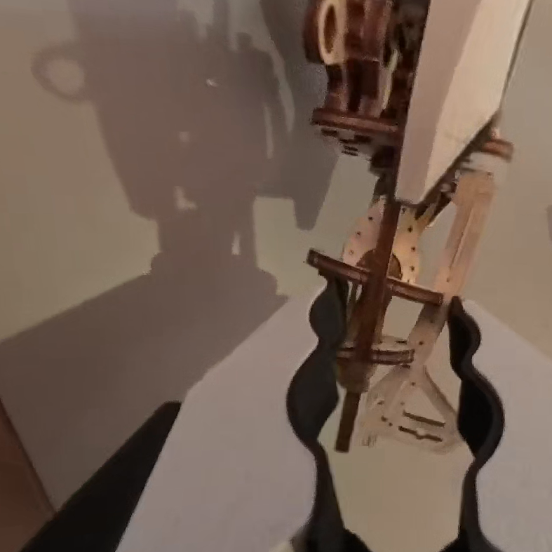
What distance separates point 433,304 from point 123,144? Report lengths in cm. Number only.
9.2
Which object, point 433,304 or point 123,144, has more distance to the camera?
point 123,144
Q: distance between point 221,301 and point 465,344? Report lengths in cm. Number only.
8.0
